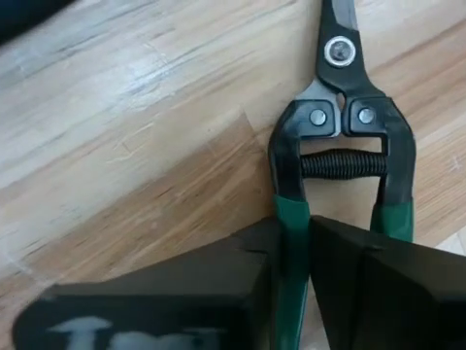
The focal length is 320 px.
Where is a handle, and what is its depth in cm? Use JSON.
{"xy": [391, 215], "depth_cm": 9.7}
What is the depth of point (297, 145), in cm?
9.2
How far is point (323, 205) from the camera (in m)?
0.108
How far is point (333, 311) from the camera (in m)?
0.078
